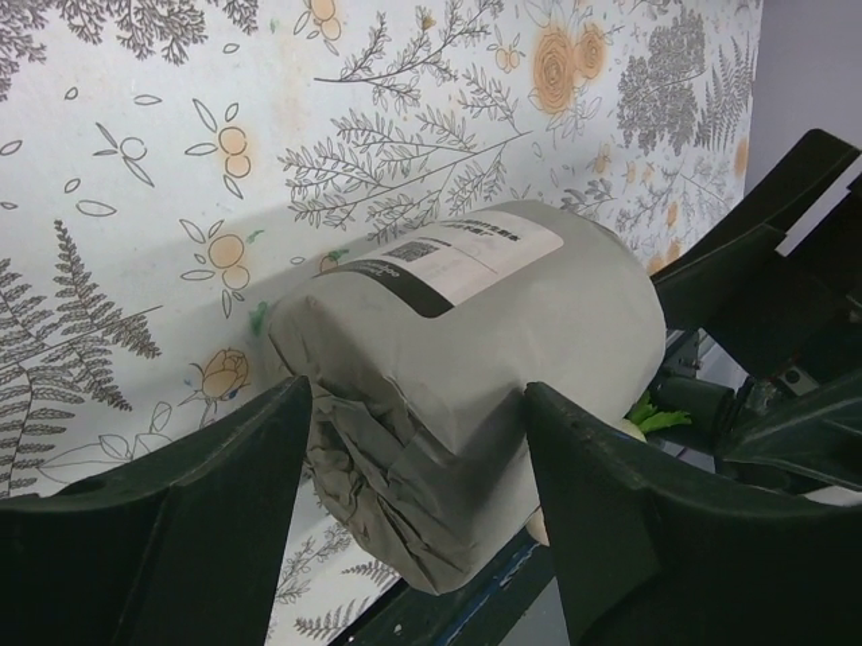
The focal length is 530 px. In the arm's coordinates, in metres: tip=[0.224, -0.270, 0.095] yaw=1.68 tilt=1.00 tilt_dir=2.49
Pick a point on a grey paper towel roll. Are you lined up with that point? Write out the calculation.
Grey paper towel roll: at (420, 339)
Going straight down, the gripper lands at: (415, 391)
Offset right in the image ≈ -0.004 m
Offset up in the image ≈ 0.017 m
Image right, in the arm's axes = (cos(yaw), sin(yaw)) = (cos(1.68), sin(1.68)) = (-0.109, 0.994)
Image up, in the arm's axes = (-sin(yaw), cos(yaw)) = (-0.994, -0.109)
Move = offset right × image right + offset up × image up = -0.004 × (-0.109, 0.994) + 0.017 × (-0.994, -0.109) = (-0.016, -0.006) m
Goal = tip + move = (0.224, -0.270) + (-0.016, -0.006) = (0.208, -0.276) m
Distance to move = √((-0.016)² + (-0.006)²) = 0.017 m
Lined up (within 0.02 m)? 0.017 < 0.02, so yes
